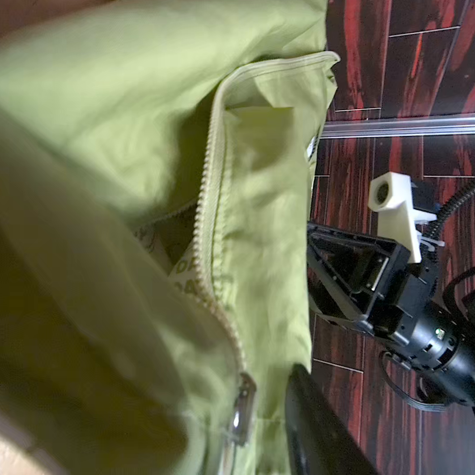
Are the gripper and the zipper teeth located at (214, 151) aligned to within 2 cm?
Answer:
no
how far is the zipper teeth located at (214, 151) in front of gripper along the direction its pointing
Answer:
approximately 7.9 cm
